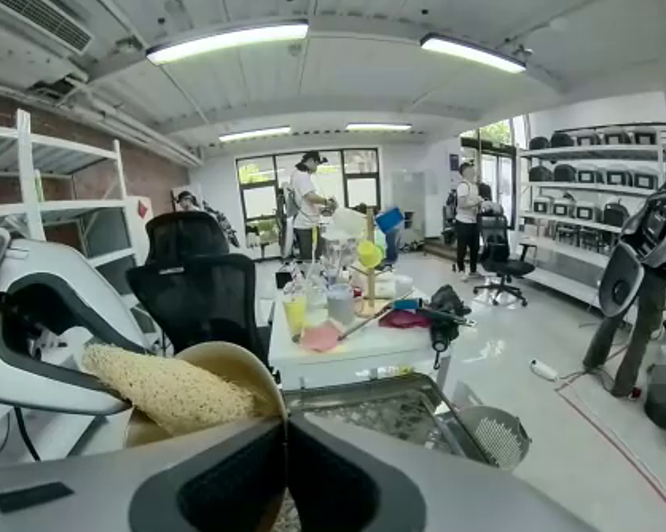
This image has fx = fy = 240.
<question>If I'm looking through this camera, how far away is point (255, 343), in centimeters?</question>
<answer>90.8 centimeters.</answer>
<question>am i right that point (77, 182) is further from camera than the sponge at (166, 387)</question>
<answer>Yes.</answer>
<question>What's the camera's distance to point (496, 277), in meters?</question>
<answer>3.057 meters.</answer>
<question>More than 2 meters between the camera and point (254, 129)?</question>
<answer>Yes.</answer>
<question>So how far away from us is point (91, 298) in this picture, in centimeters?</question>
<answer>8.9 centimeters.</answer>
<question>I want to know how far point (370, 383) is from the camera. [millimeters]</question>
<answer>607 millimeters.</answer>
